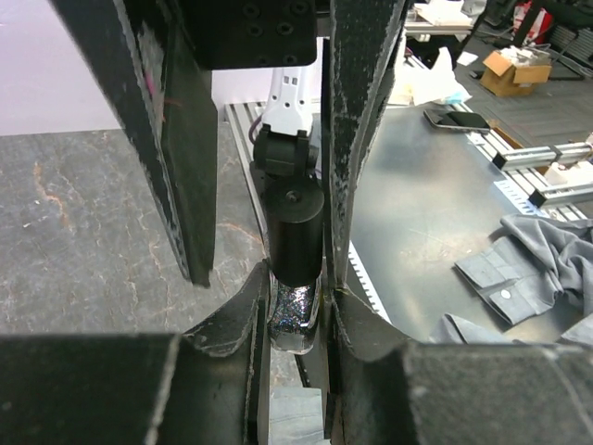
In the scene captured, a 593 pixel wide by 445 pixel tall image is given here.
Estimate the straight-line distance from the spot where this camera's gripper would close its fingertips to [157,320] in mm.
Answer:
353

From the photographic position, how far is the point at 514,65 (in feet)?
8.581

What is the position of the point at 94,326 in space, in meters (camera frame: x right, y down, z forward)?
(-0.245, 0.121, 0.425)

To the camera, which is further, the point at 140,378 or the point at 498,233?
the point at 498,233

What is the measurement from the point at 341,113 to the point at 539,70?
3.329m

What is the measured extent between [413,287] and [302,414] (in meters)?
0.250

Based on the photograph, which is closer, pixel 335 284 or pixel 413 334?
pixel 335 284

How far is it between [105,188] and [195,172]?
21.81 inches

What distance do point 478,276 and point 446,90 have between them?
0.528 m

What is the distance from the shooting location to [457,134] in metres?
0.808

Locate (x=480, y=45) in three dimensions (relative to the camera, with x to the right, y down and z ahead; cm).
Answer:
(171.5, -171.1, 345.4)

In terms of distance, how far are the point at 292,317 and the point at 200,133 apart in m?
0.063

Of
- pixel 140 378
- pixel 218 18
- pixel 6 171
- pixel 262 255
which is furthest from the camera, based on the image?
pixel 6 171

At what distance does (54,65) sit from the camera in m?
0.623

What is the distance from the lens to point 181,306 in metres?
0.456

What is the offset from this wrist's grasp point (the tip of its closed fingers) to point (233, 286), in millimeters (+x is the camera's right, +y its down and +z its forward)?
(-90, 64, 336)

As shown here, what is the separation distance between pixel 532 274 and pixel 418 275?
178mm

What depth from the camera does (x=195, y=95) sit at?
10.9 centimetres

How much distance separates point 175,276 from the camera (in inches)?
19.06

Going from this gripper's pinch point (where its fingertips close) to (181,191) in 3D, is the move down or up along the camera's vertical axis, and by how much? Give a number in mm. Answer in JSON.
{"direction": "up", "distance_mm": 27}

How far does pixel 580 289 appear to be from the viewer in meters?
0.505

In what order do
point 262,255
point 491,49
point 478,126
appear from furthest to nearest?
point 491,49
point 478,126
point 262,255

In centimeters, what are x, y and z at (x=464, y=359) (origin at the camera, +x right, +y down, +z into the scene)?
(1.5, 1.2, 3.3)

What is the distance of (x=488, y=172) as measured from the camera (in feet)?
2.377

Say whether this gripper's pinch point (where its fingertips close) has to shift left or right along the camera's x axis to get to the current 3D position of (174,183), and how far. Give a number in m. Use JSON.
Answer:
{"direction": "left", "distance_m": 0.031}

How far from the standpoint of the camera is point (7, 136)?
2.090 feet

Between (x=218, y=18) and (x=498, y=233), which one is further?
(x=498, y=233)
